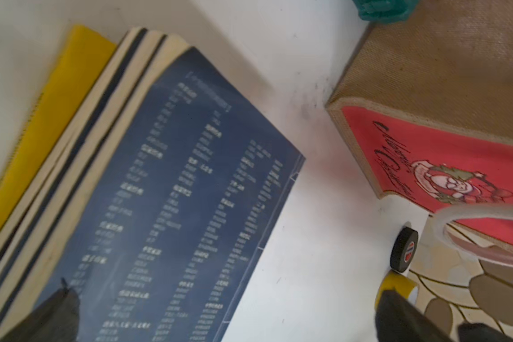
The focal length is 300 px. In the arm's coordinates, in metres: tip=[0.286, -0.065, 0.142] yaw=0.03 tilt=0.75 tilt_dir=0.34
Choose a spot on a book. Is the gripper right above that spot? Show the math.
Book: pixel (146, 221)
Spot straight below the gripper: (150, 234)
Error right in the image ~ -0.002 m
Error up in the image ~ 0.007 m
Image right, in the arm's axes = (cos(yaw), sin(yaw)) = (cos(0.03), sin(0.03)) = (1.000, 0.030)
Image up, in the arm's axes = (-sin(yaw), cos(yaw)) = (-0.030, 1.000)
Move = error right * image right + error up * image up = -0.002 * (1.000, 0.030) + 0.007 * (-0.030, 1.000) = (-0.002, 0.007) m
Goal = tip + move = (0.286, -0.065) + (-0.002, 0.007) = (0.284, -0.058) m
Distance to move = sqrt((-0.002)**2 + 0.007**2) = 0.007 m
Lined up (within 0.02 m)? 0.007 < 0.02, so yes
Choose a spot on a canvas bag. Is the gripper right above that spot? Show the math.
Canvas bag: pixel (496, 99)
Spot straight below the gripper: (150, 234)
Error right in the image ~ 0.304 m
Error up in the image ~ 0.032 m
Image right, in the arm's axes = (cos(yaw), sin(yaw)) = (cos(0.03), sin(0.03)) = (1.000, 0.030)
Image up, in the arm's axes = (-sin(yaw), cos(yaw)) = (-0.030, 1.000)
Move = error right * image right + error up * image up = 0.304 * (1.000, 0.030) + 0.032 * (-0.030, 1.000) = (0.303, 0.041) m
Goal = tip + move = (0.286, -0.065) + (0.303, 0.041) = (0.589, -0.024) m
Distance to move = sqrt(0.303**2 + 0.041**2) = 0.306 m
Lined up (within 0.02 m)? 0.306 >= 0.02, so no
